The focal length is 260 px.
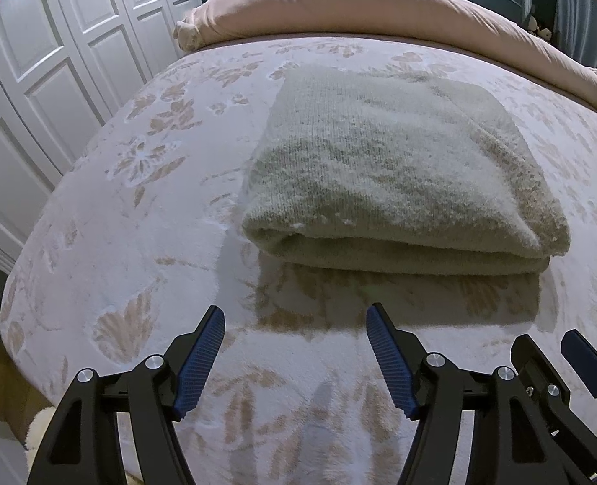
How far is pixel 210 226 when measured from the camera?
21.0 cm

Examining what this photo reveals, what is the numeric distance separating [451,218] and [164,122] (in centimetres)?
38.8

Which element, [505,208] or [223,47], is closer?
[505,208]

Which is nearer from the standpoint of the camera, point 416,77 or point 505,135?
point 505,135

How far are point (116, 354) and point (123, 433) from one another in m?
0.065

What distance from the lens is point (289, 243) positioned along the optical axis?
0.164m

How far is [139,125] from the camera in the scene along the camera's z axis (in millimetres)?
338

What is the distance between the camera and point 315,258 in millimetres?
168

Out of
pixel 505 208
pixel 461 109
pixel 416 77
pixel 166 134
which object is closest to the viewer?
pixel 505 208

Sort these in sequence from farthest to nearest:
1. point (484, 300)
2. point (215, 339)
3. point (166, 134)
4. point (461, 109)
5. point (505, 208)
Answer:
point (166, 134) > point (461, 109) > point (484, 300) > point (505, 208) > point (215, 339)

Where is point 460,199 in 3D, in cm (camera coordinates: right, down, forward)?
(9.6, -2.6, 13.1)

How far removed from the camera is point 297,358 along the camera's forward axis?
14.8 cm

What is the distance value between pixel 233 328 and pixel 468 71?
2.049 feet

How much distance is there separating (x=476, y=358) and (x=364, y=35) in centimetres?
73.9

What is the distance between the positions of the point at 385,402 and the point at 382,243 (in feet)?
0.323

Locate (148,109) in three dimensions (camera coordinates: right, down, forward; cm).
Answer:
(-27.0, -24.0, 36.7)

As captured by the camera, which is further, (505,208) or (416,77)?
(416,77)

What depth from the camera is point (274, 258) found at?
0.189 m

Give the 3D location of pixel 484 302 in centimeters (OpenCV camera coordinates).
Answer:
(13.5, 4.4, 15.1)

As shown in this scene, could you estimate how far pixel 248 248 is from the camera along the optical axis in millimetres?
195

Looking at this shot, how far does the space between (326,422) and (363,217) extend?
121mm

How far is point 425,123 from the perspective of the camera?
6.45 inches

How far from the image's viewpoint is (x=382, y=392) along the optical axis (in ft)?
0.430
